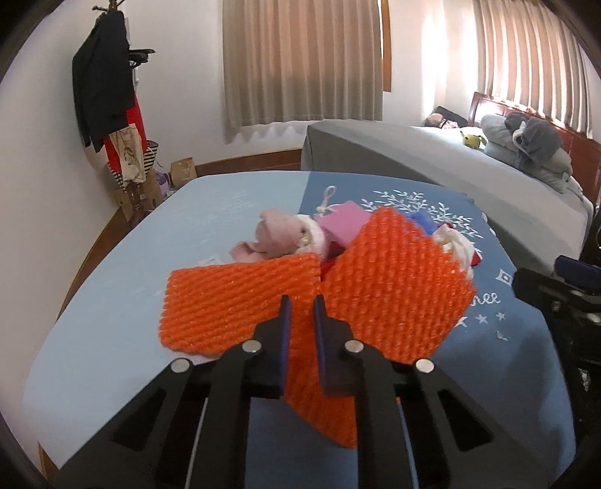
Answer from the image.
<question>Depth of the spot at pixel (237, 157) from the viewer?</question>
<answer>Estimated at 193 cm.</answer>
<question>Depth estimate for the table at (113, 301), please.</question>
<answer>The table at (113, 301) sits about 19 cm away.</answer>
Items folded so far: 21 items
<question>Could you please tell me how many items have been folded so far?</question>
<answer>21 items</answer>
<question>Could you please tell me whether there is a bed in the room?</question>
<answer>Yes, there is a bed in the background.</answer>
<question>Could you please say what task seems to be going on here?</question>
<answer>Handling an orange cloth</answer>
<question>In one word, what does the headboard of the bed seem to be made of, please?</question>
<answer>Wood</answer>
